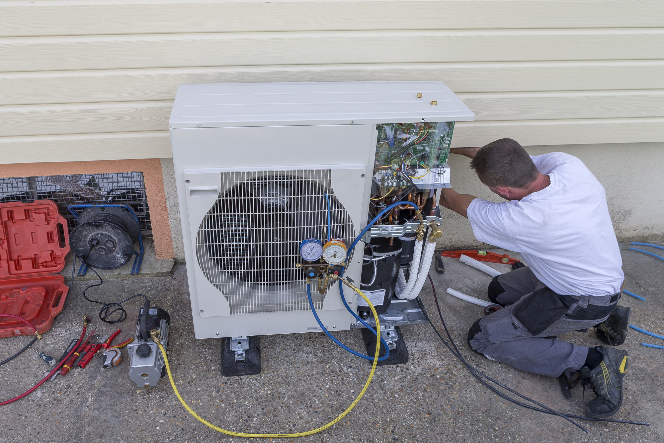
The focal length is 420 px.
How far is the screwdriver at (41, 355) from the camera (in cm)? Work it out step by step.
Opposite edges: (31, 346), (53, 366)
Physical size across the line of sight ≈ 14.4 cm
Apparent size = sqrt((53 - 31)^2 + (366 - 346)^2) = 30 px
Depth = focal length * physical size / apparent size = 420 * 14.4 / 30 = 201.6 cm
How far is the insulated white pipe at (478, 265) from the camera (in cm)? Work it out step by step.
Opposite edges: (460, 256), (499, 275)
Physical size across the line of sight ≈ 29.1 cm
Apparent size = sqrt((499 - 460)^2 + (275 - 256)^2) = 43 px
Depth = focal length * physical size / apparent size = 420 * 29.1 / 43 = 284.2 cm
